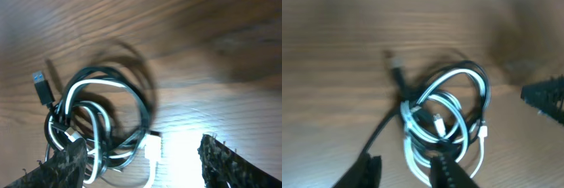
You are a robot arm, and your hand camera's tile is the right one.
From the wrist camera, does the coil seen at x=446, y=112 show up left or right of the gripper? Right
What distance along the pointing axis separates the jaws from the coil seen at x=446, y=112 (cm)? About 17.3 centimetres
